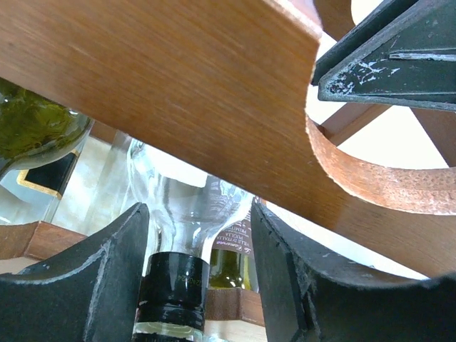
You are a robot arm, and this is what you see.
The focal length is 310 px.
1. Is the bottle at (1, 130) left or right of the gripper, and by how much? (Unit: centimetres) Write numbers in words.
eight centimetres left
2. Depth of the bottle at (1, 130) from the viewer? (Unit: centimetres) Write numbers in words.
twelve centimetres
